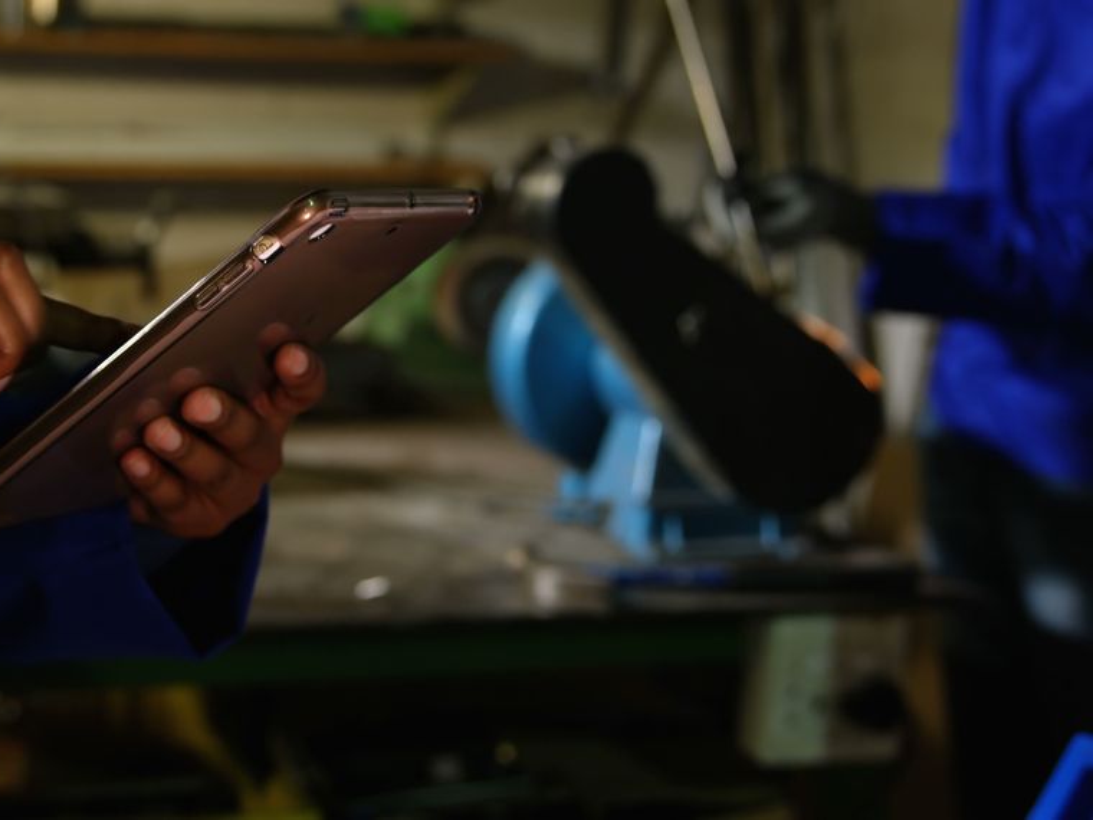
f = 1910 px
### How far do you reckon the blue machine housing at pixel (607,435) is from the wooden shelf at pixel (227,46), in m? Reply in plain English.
~1.20 meters

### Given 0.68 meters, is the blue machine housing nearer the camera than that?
no

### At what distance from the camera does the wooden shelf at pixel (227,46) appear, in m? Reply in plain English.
I'd estimate 2.54 meters.

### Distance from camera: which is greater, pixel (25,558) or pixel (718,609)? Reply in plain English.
Farther: pixel (718,609)

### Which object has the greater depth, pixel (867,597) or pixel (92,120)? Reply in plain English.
Farther: pixel (92,120)

